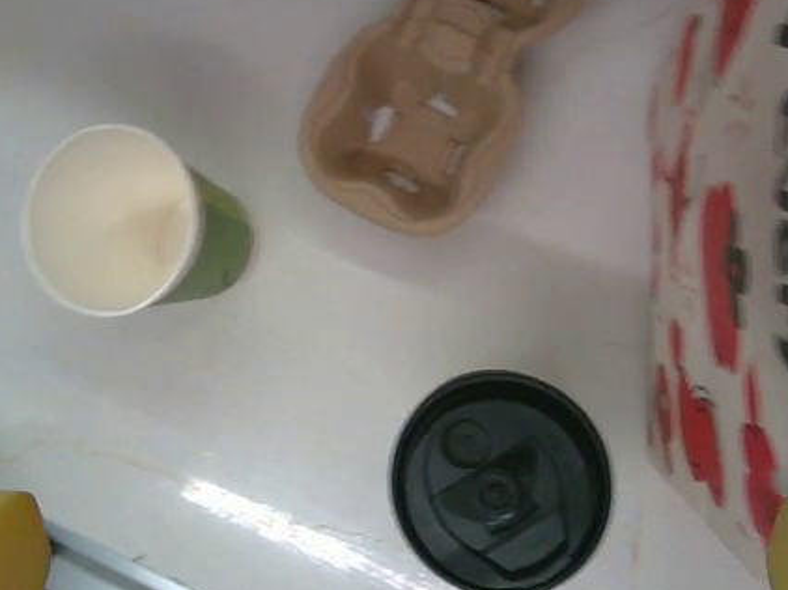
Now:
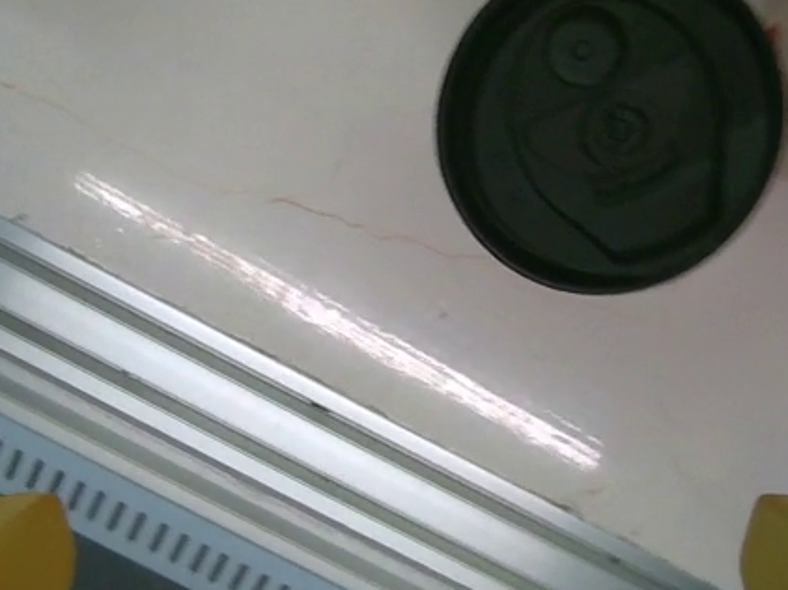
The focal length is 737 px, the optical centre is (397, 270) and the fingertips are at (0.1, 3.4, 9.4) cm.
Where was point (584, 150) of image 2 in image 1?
[477, 506]
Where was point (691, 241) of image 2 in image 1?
[555, 563]
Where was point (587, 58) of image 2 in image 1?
[471, 449]
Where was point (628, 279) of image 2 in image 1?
out of view
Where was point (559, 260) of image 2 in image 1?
[470, 580]
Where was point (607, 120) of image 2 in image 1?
[488, 488]
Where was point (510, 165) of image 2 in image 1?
[432, 519]
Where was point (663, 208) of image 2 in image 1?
[533, 542]
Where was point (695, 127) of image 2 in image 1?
[544, 489]
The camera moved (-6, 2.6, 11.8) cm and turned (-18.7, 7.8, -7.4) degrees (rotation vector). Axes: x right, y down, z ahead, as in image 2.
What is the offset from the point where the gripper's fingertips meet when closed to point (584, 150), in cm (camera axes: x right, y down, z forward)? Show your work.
Same point in image 1: (477, 506)
Lens distortion: small
Corrected for the turn = (477, 506) rotated by (18.7, -7.8, 7.4) degrees = (360, 259)
Shift in x = 360 - 584 = -224 px
Pixels from centre = 360 - 397 = -37 px
Depth = (focal length · move right - pixels from centre · move ahead) / shift = (737 · (-6) - (-37) · 11.8) / (-224) = (-4422 - (-436.6)) / (-224) = -3985.4 / (-224) = 17.8 cm
Right of the camera = (x - centre x) · depth / focal length = (584 - 397) · 17.8 / 737 = 4.5 cm
Down from the camera = (y - centre y) · depth / focal length = (150 - 270) · 17.8 / 737 = -2.9 cm
From the fingertips = (right, down, depth) - fingertips = (4.5, -2.9, 17.8) - (0.1, 3.4, 9.4) = (4.4, -6.3, 8.4) cm
Between the fingers? no
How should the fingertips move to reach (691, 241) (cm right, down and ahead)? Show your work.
Same point in image 1: (555, 563)
Lens distortion: small
Corrected for the turn = (555, 563) rotated by (18.7, -7.8, 7.4) degrees = (424, 316)
Shift in x = 424 - 691 = -267 px
Pixels from centre = 424 - 397 = 27 px
Depth = (focal length · move right - pixels from centre · move ahead) / shift = (737 · (-6) - 27 · 11.8) / (-267) = (-4422 - 318.6) / (-267) = -4740.6 / (-267) = 17.8 cm
Right of the camera = (x - centre x) · depth / focal length = (691 - 397) · 17.8 / 737 = 7.1 cm
Down from the camera = (y - centre y) · depth / focal length = (241 - 270) · 17.8 / 737 = -0.7 cm
From the fingertips = (right, down, depth) - fingertips = (7.1, -0.7, 17.8) - (0.1, 3.4, 9.4) = (7.0, -4.1, 8.4) cm
Between the fingers? no
